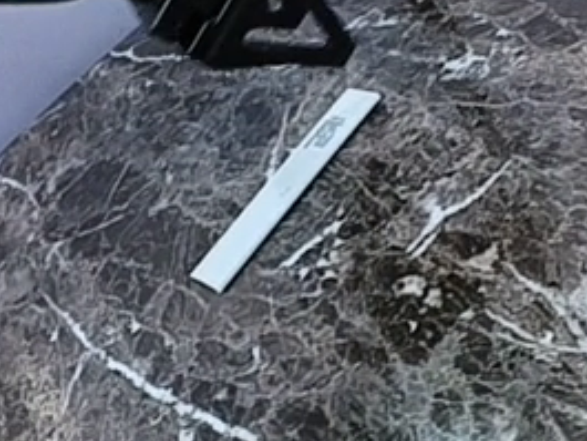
[request] Looking from the camera, how much further away is the spot at (76, 260) than the spot at (89, 406)?
[reply] That's about 0.101 m.
[request] Relative to the camera, is the spot at (328, 426) farther off than the spot at (220, 342)?
[reply] no
[request] What's the range from the camera to the spot at (464, 386)?
[reply] I'd estimate 0.297 m.
[request] What's the z-distance of the spot at (23, 397) from the camera?
[reply] That's 0.440 m.
[request] From the viewpoint of this shot, is the spot at (100, 335) under 0.9 m away?
[reply] yes
